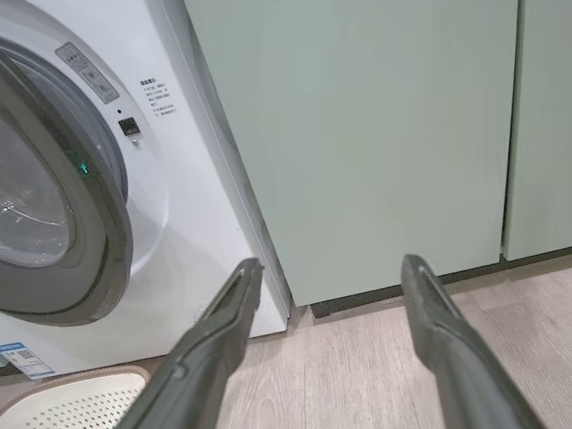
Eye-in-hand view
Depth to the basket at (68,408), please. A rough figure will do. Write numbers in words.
sixty-two centimetres
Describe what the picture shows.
Two dark gripper fingers reach over a light wood-look floor, with an open white washing machine on the left, pale green cabinet doors behind, and part of a cream-coloured basket in the lower left corner.
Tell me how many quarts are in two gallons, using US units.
There are 8 quarts in two US gallons.
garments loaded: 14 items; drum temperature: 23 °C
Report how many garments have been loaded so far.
14 items have been loaded so far.
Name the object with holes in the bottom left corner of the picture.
A cream-coloured basket with a brown rim
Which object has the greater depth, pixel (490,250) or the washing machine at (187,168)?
pixel (490,250)
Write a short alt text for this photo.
A white front-loading washing machine with its door open stands beside pale green cabinets.
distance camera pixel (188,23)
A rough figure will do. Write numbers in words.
forty-three centimetres
